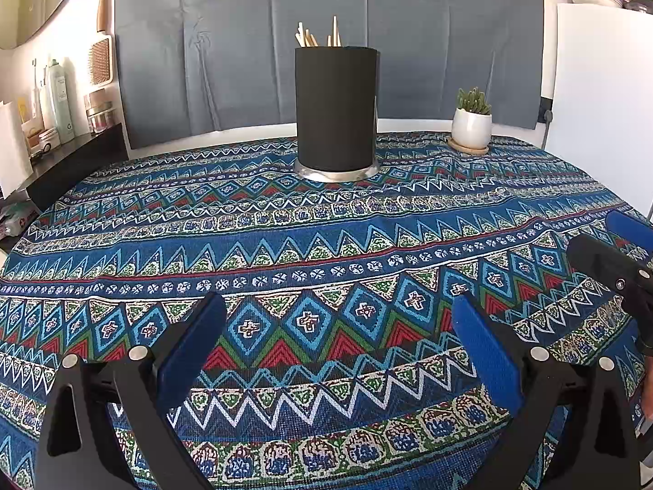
If the gripper is at the image centre, which way, right or left, must it move in the image to get away from the white pot at (471, 129)?
left

On which side should I place a label so it sits over the white pot at (471, 129), left or right?
right

